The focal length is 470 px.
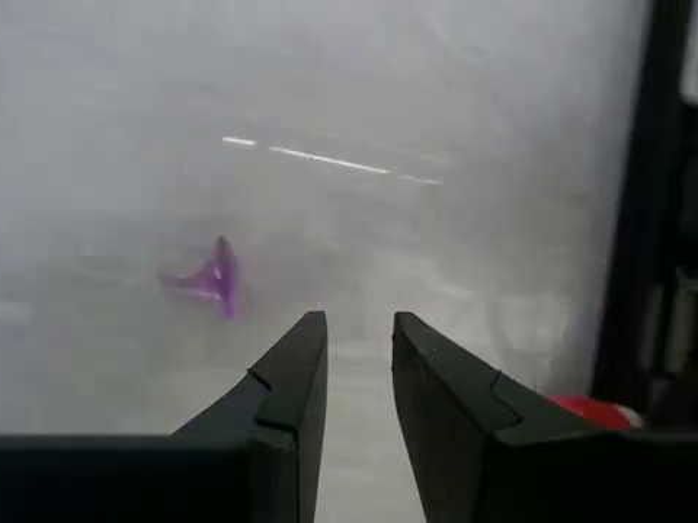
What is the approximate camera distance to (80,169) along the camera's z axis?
13.4 centimetres

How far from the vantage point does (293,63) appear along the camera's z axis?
0.494ft

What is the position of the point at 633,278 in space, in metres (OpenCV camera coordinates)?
(0.109, 0.006, 0.188)

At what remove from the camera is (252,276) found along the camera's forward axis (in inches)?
5.99

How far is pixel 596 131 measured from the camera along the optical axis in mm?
189

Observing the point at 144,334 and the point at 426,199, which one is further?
the point at 426,199

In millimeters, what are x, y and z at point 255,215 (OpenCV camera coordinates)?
(-30, -15, 151)

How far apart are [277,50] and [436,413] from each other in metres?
0.121

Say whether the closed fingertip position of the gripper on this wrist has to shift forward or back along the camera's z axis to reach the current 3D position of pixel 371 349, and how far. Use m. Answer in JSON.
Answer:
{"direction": "forward", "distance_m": 0.058}

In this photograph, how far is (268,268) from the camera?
0.153 metres

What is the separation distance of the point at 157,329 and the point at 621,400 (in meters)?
0.174

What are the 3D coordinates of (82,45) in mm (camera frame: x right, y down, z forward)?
(-77, -62, 131)

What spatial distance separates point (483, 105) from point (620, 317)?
0.099 m

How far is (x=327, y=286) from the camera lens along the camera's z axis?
160mm

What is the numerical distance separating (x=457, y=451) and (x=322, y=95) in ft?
0.392

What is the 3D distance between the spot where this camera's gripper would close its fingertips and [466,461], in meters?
0.044

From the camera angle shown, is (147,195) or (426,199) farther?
(426,199)

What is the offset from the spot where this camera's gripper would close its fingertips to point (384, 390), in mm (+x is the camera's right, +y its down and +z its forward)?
(8, 28, 61)

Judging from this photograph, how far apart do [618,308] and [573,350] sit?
24 millimetres

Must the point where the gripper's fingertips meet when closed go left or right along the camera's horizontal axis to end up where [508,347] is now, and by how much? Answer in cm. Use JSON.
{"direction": "right", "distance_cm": 5.6}

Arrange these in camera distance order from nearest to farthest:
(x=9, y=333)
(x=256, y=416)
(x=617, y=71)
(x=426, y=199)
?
(x=256, y=416) < (x=9, y=333) < (x=426, y=199) < (x=617, y=71)

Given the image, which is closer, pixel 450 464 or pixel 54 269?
pixel 450 464

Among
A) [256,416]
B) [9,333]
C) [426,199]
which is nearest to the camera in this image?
[256,416]

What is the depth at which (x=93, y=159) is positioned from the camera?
135 mm

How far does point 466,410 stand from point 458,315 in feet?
0.368

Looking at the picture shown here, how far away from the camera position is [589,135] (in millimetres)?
189

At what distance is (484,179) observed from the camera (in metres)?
0.176
